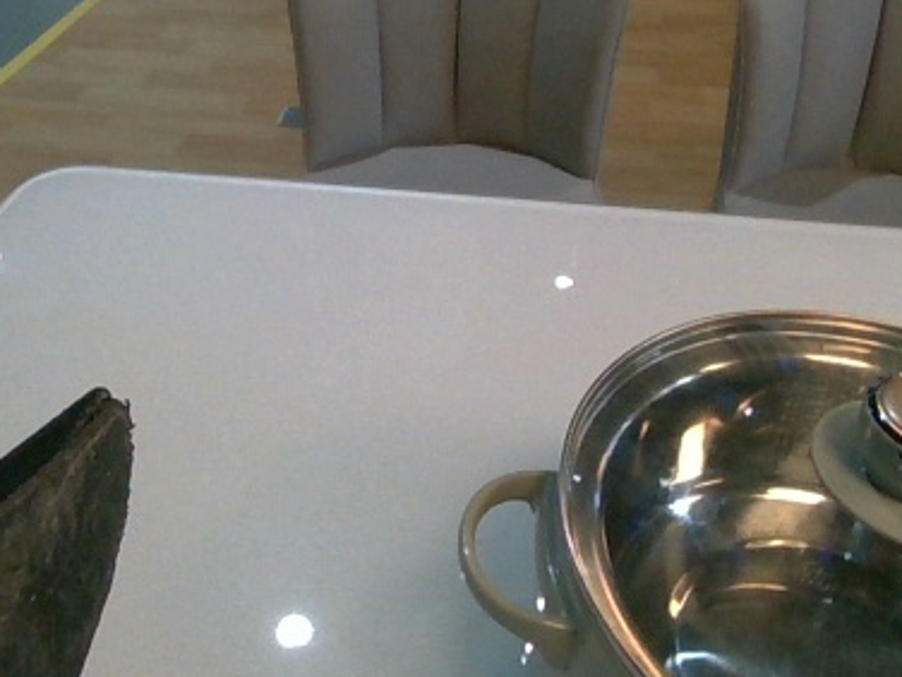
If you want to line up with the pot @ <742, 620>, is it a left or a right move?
Right, as far as I can tell.

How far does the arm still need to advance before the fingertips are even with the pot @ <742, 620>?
It's 7.8 in.

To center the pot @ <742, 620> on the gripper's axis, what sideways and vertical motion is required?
Go 5.1 in right and 11.5 in down.

